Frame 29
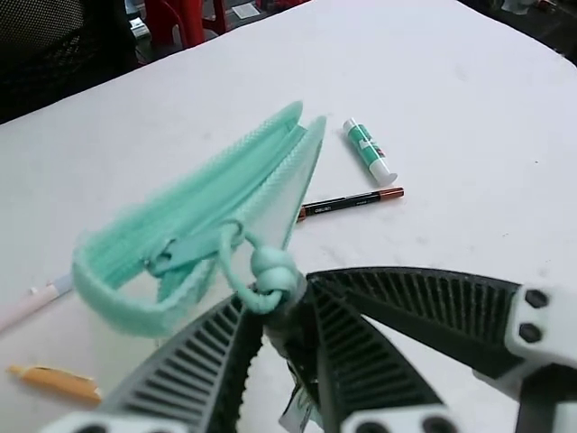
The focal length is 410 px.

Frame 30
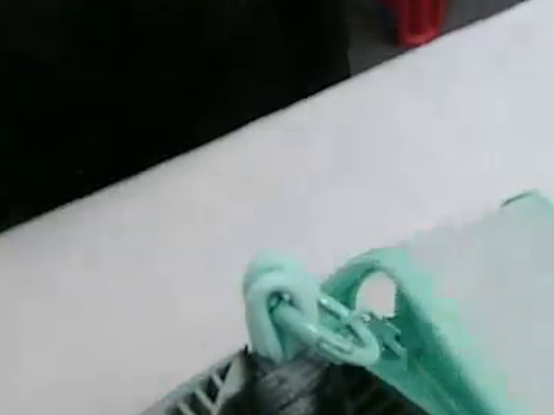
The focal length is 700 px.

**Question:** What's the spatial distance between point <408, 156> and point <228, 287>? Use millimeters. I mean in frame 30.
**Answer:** About 124 millimetres.

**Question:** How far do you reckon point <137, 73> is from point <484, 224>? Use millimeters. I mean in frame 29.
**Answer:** About 409 millimetres.

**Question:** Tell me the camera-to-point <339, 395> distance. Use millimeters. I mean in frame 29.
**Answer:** About 83 millimetres.

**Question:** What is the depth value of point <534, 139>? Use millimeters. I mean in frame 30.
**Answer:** About 383 millimetres.

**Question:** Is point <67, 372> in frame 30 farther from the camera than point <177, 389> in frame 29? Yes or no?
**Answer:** Yes.

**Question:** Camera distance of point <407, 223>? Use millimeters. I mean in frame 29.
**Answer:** About 368 millimetres.

